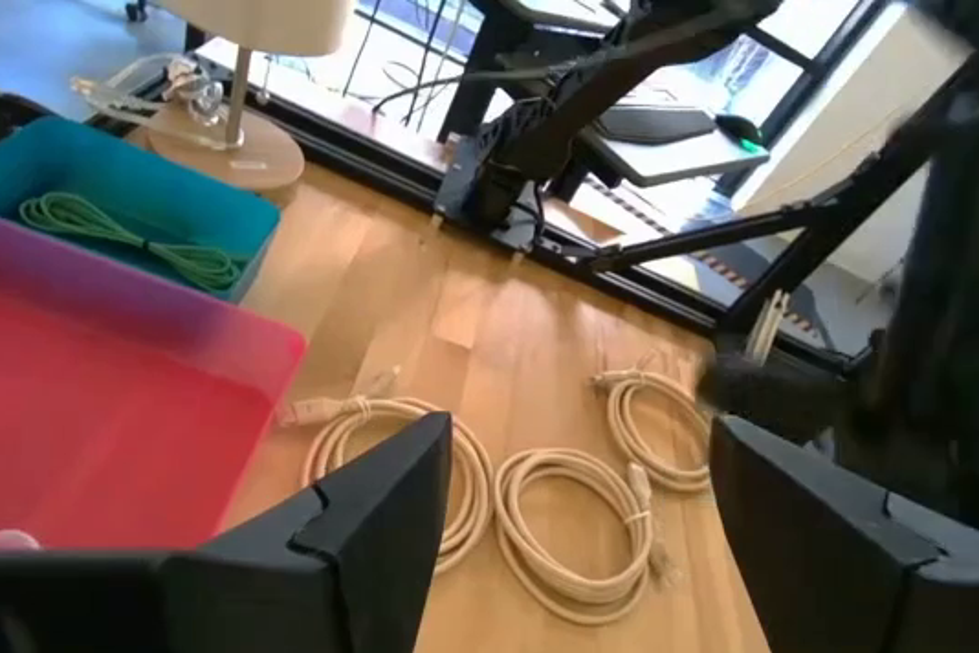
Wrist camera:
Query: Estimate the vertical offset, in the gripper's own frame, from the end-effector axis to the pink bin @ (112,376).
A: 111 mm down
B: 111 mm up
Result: A
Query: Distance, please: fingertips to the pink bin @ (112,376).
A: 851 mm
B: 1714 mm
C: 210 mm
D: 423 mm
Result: D
